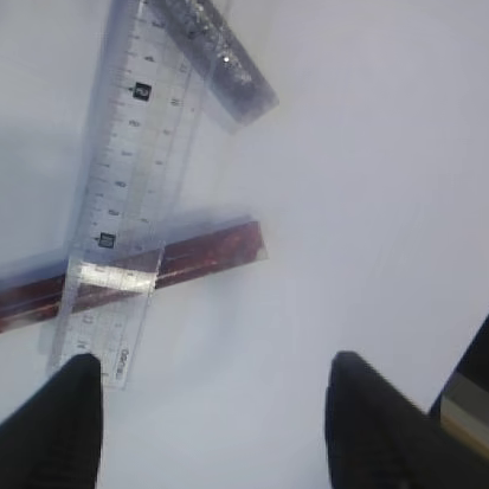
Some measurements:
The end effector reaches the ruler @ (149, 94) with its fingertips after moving 0.02 m to the left, 0.05 m up and 0.09 m forward.
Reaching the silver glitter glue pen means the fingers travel 0.00 m to the left, 0.07 m up and 0.09 m forward.
